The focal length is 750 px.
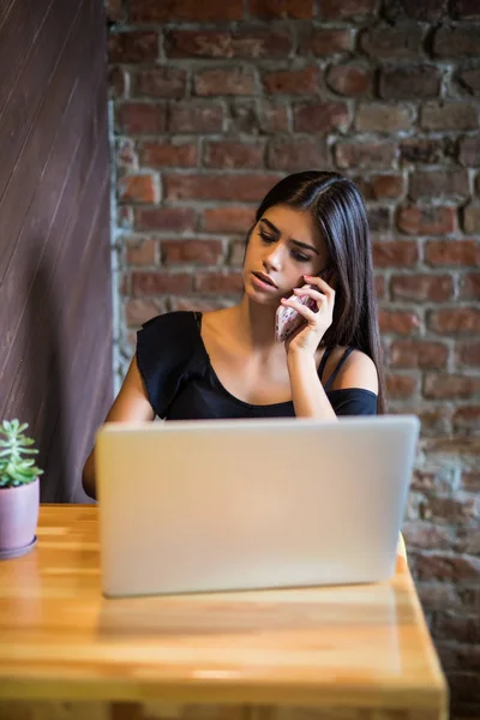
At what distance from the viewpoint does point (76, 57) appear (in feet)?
5.64

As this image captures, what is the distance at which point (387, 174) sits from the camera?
200 centimetres

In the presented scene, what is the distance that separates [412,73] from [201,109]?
563 mm

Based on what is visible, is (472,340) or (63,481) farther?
(472,340)

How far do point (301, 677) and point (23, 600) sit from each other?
350mm

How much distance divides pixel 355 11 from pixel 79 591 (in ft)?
5.42

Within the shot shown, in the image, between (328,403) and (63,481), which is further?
(63,481)

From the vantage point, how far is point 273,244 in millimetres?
1498

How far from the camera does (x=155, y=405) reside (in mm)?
1607

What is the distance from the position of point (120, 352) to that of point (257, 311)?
623 millimetres

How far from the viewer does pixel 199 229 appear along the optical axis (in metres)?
2.06

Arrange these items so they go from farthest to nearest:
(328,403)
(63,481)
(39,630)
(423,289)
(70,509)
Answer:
(423,289), (63,481), (328,403), (70,509), (39,630)

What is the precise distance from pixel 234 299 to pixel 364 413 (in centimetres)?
70

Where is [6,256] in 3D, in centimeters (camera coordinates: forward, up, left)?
(132, 18, 41)

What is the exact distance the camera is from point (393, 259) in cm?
204

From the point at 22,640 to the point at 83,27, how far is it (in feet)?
4.84

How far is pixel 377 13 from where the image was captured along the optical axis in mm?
1943

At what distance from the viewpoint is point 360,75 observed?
6.47 ft

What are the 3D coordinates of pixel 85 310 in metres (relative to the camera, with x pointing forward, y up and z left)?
(1.82, 0.12, 0.37)

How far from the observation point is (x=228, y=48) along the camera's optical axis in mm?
1969

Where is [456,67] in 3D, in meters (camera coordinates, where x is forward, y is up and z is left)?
(1.95, 0.76, -0.56)

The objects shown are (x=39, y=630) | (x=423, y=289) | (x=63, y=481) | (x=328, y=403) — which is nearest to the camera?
(x=39, y=630)

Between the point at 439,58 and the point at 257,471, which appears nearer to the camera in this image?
the point at 257,471
